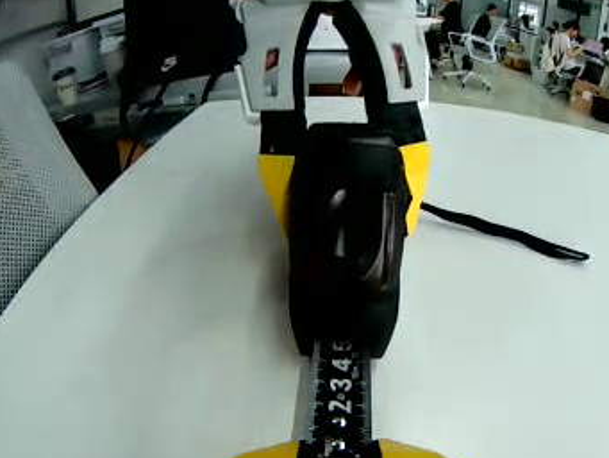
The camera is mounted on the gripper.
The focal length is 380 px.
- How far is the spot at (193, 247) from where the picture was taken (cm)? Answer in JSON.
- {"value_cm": 23.6}
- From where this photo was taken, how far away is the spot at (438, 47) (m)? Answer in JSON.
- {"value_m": 4.059}
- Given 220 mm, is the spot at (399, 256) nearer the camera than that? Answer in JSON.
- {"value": true}
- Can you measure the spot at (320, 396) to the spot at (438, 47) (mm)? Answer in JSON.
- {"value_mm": 4831}
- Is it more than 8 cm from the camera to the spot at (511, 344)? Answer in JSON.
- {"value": true}
